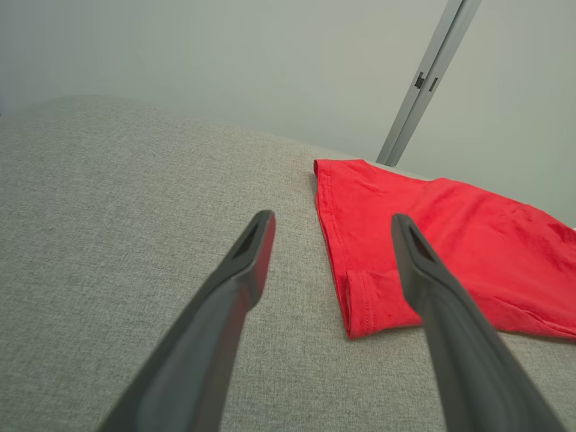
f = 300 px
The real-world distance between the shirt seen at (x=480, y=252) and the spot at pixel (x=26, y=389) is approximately 387 mm.
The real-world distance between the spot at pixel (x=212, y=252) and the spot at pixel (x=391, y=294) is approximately 145 mm.
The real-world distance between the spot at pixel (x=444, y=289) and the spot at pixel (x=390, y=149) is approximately 745 mm.
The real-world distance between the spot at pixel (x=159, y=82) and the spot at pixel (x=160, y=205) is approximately 517 mm.
